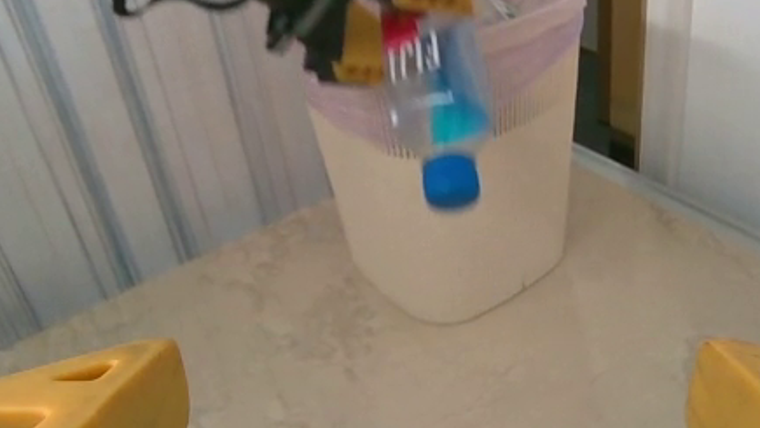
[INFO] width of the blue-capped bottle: 59 mm.
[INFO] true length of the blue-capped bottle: 110 mm.
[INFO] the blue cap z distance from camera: 364 mm.
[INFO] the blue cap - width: 30 mm.
